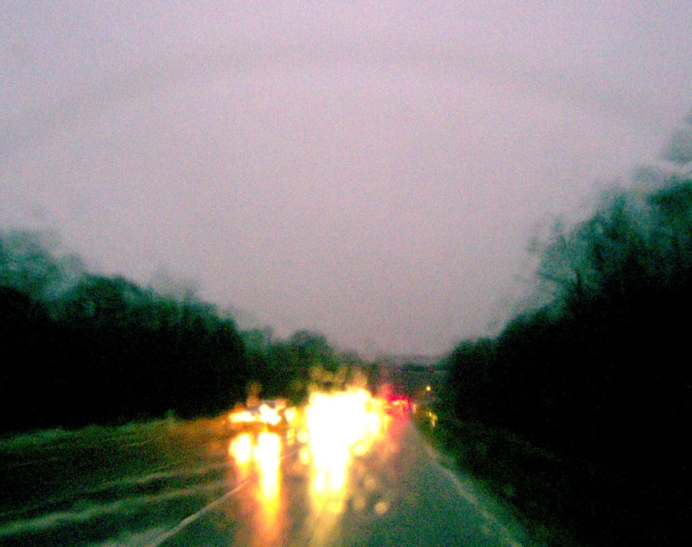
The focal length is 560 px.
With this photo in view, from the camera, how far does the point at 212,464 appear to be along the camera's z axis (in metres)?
12.1

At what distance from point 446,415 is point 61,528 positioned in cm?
2039

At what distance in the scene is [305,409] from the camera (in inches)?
2004

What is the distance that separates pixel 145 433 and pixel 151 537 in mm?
21567

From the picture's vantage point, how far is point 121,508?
7.70 m

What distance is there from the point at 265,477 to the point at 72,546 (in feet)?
17.8

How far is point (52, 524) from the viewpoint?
6.80 meters

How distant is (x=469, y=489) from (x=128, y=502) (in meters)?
5.30

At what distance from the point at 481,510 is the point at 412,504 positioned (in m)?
1.00

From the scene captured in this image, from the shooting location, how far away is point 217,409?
4342cm

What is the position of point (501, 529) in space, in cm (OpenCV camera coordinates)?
(178, 286, 592)

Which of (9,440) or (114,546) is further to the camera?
(9,440)

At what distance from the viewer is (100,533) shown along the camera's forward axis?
615 cm

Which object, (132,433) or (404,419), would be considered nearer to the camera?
(132,433)

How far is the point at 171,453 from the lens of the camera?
87.3 ft

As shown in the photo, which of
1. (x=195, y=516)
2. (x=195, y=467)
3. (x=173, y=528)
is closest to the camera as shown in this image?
(x=173, y=528)

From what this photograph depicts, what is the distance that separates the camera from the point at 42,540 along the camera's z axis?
20.2 ft

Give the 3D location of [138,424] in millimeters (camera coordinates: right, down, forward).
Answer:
(-11739, 8332, 30873)

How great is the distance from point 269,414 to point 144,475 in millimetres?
16262

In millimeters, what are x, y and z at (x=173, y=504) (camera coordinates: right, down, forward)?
(-2717, 3515, 8268)

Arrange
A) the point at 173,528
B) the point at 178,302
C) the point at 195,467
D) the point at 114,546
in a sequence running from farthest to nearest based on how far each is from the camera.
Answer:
the point at 178,302 → the point at 195,467 → the point at 173,528 → the point at 114,546

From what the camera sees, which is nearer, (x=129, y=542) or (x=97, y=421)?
(x=129, y=542)

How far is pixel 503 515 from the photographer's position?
6.64 m
